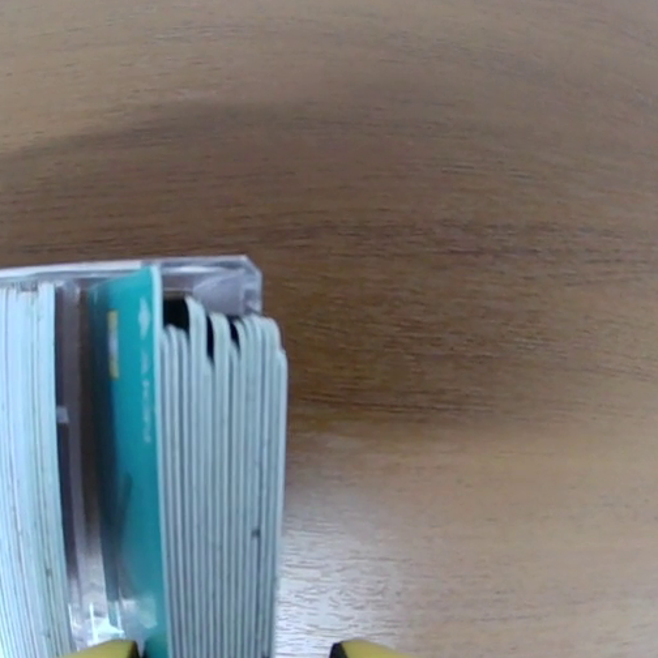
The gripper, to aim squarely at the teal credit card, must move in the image up.
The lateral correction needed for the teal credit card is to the left.
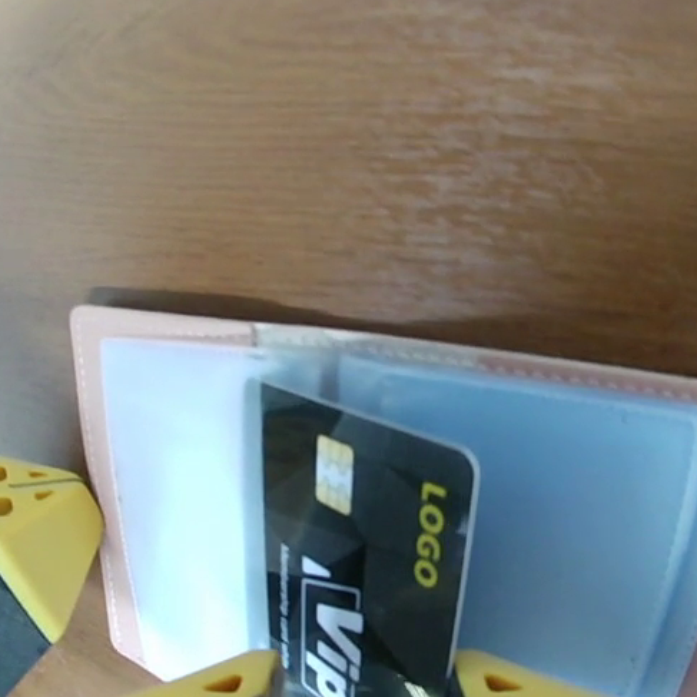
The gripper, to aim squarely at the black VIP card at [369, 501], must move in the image up.
